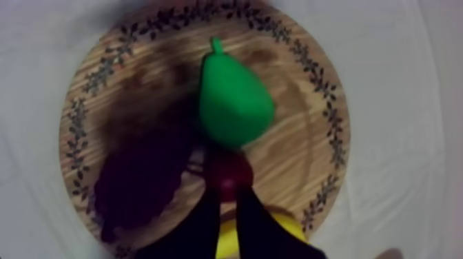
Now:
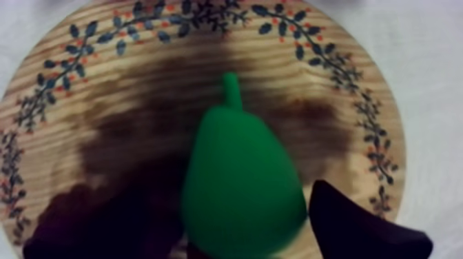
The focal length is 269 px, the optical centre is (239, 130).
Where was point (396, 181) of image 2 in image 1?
[338, 97]
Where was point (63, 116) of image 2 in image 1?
[119, 80]
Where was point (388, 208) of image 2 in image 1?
[340, 119]
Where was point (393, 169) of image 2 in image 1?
[332, 88]
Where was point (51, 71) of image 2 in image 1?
[110, 54]
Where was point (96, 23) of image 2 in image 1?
[136, 24]
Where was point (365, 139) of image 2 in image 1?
[304, 70]
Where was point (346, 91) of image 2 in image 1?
[283, 42]
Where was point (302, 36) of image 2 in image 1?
[250, 16]
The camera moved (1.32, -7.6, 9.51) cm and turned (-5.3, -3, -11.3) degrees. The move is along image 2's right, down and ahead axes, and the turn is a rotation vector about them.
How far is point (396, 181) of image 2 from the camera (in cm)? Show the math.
Same point in image 1: (338, 97)
Lens distortion: too large to triangulate
Depth by eye ≈ 17.1 cm
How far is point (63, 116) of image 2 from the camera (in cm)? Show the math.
Same point in image 1: (119, 80)
Lens distortion: too large to triangulate
Depth by eye ≈ 12.4 cm
